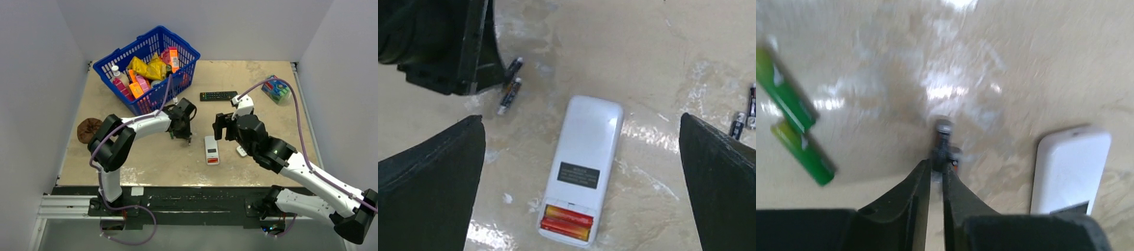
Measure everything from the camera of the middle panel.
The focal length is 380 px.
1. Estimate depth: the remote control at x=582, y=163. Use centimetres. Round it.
About 35 cm
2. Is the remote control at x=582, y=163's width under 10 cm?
Yes
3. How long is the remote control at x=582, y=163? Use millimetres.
About 133 mm
